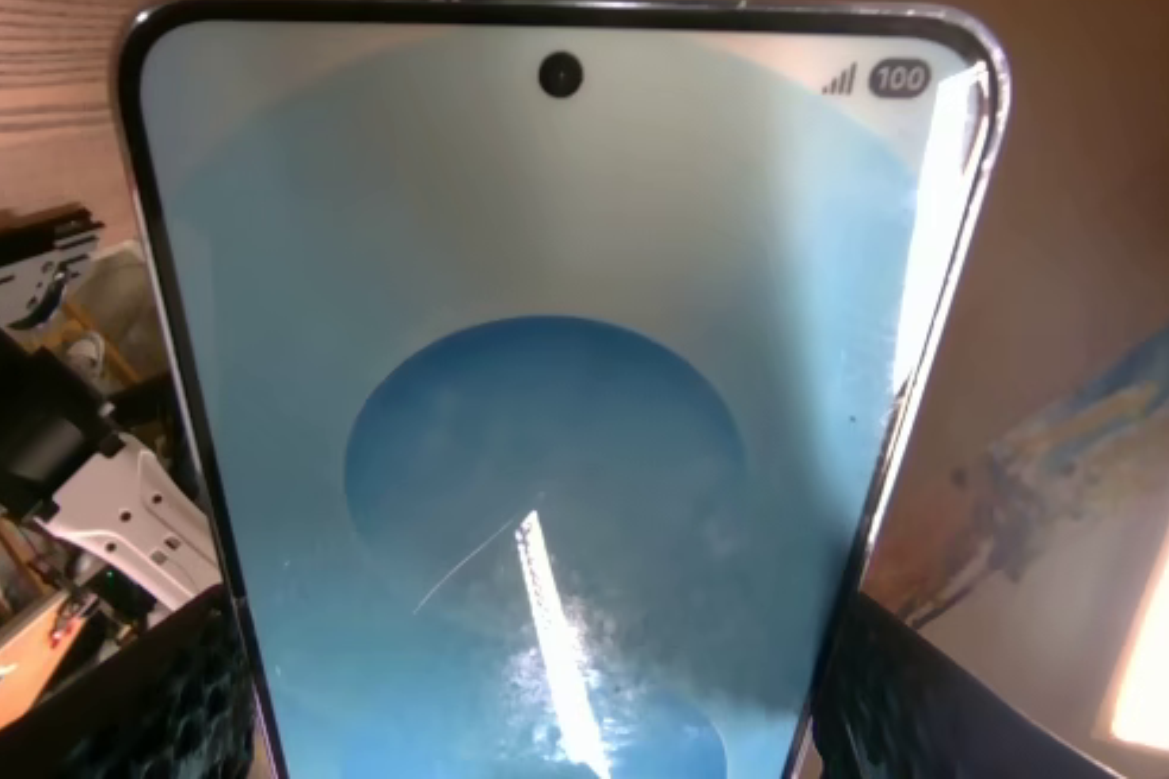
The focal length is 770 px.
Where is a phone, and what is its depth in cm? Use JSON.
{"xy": [554, 233], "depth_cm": 6.4}
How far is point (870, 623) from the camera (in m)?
0.080
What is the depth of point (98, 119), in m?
0.496
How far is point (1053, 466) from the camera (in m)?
2.234
